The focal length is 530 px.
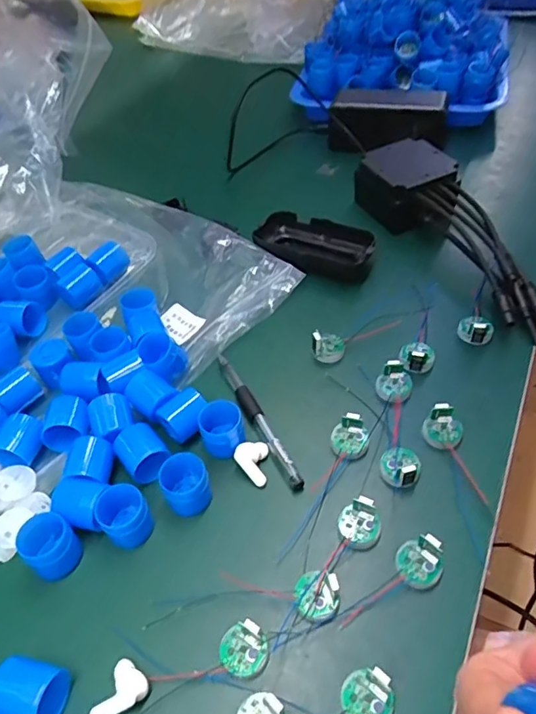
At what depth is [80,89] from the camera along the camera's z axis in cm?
66.8

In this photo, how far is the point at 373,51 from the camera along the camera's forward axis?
0.662m

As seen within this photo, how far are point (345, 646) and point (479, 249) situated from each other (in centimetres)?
33.6

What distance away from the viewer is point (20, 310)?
446 millimetres

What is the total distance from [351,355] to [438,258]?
0.463 feet

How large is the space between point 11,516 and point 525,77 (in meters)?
0.852

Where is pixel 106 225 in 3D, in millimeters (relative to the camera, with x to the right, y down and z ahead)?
(-170, -138, 560)

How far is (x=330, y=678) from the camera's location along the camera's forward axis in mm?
268

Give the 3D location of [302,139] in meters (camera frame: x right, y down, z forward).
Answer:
(0.041, -0.263, 0.647)

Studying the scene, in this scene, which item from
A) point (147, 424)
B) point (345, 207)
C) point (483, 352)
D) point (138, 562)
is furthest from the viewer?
point (345, 207)

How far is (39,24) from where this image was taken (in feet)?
2.146

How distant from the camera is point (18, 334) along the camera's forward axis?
44.5cm

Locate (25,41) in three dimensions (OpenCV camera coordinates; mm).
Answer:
(-300, -391, 665)

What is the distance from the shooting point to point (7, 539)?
0.327 metres

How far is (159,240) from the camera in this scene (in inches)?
20.88

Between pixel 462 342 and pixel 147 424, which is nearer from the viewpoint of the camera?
pixel 147 424

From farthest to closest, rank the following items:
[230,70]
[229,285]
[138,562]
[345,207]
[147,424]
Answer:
[230,70]
[345,207]
[229,285]
[147,424]
[138,562]

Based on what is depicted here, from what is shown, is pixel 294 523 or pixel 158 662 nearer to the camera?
pixel 158 662

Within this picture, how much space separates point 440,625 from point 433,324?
22.8 cm

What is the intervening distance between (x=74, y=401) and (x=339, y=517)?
201 millimetres

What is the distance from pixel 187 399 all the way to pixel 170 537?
9.3cm

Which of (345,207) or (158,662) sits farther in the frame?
(345,207)

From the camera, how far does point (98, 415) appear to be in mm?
364
